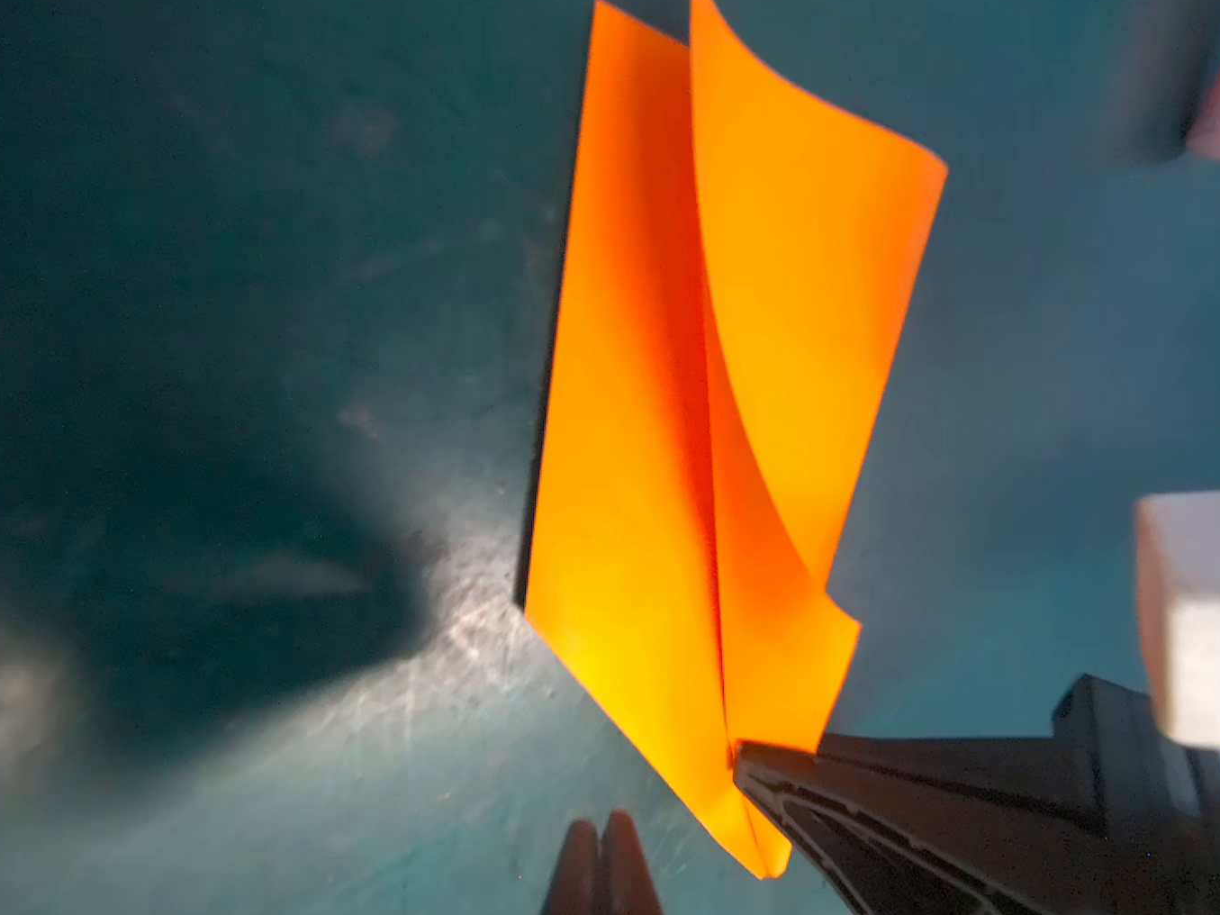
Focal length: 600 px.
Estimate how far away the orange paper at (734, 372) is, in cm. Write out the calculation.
Actual size: about 16.5 cm
Opposite edges: (681, 799), (772, 71)
Size in pixels = sqrt((772 - 681)^2 + (799 - 71)^2) = 734 px
Depth = focal length * actual size / size in pixels = 600 * 16.5 / 734 = 13.5 cm
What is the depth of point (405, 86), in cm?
8.7
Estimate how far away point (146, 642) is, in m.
0.090
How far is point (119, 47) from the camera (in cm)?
7.1
